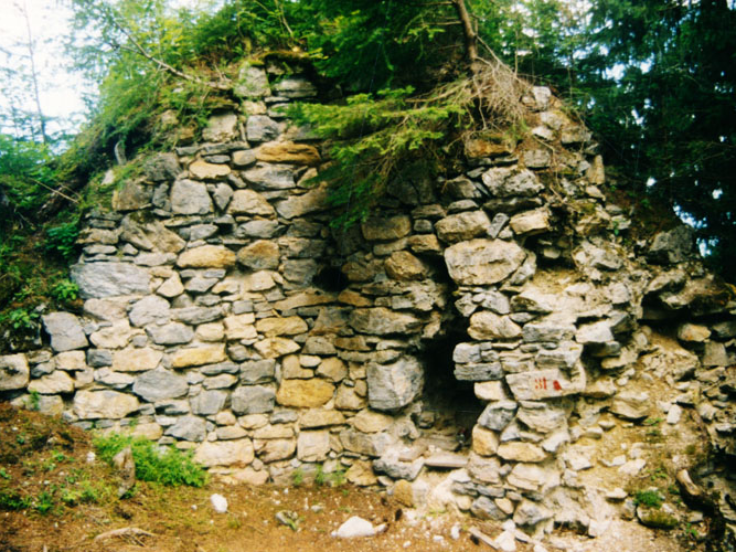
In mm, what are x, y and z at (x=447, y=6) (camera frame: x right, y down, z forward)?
(799, -2701, 4092)

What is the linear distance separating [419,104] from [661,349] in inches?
146

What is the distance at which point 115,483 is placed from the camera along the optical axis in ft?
11.7

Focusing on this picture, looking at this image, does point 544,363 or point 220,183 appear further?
point 220,183

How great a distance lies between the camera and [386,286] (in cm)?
442

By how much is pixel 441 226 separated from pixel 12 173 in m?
4.88

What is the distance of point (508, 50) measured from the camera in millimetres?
4654

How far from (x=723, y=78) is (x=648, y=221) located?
1.85 meters

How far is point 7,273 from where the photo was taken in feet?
14.1

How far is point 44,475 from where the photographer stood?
3.41 meters

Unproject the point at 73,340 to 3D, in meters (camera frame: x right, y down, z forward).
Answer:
(-2.89, 0.63, 4.17)

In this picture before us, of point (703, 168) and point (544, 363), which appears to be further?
point (703, 168)

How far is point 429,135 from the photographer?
3.74 metres

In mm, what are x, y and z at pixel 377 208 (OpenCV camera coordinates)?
(112, -736, 4464)

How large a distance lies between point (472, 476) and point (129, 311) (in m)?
3.82

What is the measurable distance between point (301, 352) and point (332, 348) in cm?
34

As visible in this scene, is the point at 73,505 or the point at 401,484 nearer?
the point at 73,505

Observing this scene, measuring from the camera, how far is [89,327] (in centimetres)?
424

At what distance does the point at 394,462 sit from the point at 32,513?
293cm

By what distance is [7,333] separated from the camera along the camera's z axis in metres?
4.00

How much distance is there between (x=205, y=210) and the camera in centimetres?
449
